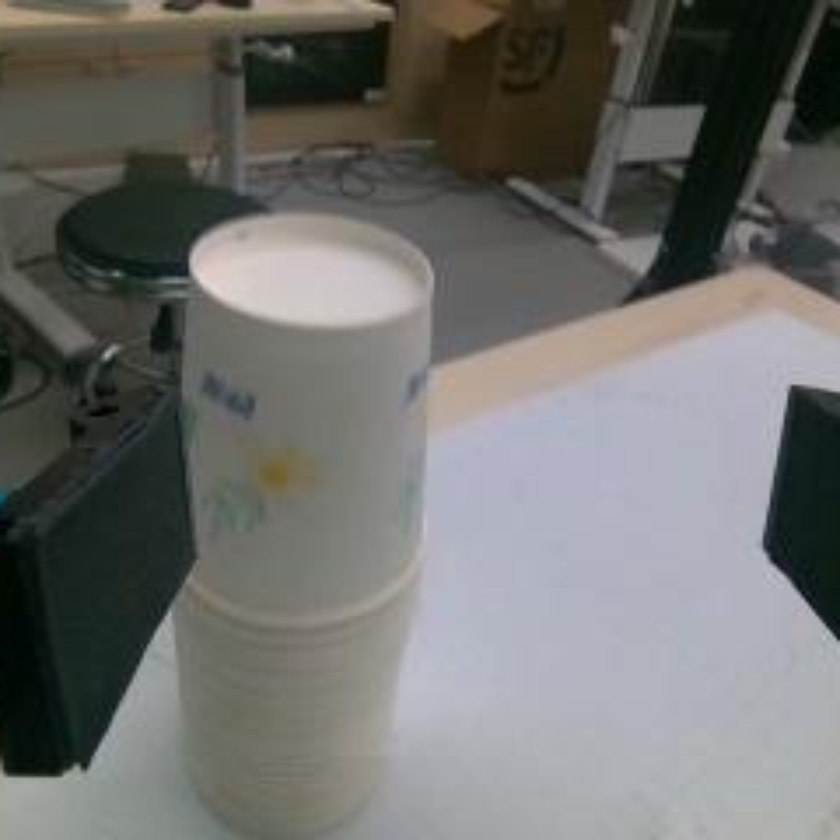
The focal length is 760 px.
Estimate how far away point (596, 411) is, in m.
0.46
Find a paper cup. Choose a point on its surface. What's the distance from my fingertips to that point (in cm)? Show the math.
Where the fingertips would meet: pixel (484, 461), depth ≈ 11.2 cm
Paper cup: pixel (313, 288), depth ≈ 16.7 cm
Forward = object depth - fingertip depth = 16.7 - 11.2 = 5.5 cm
Right of the fingertips ≈ -3.2 cm
Down from the fingertips ≈ -3.5 cm
Straight-line distance = √(forward² + right² + down²) = √(5.5² + (-3.2)² + (-3.5)²) = 7.3 cm
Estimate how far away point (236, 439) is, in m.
0.16
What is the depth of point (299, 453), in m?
0.16
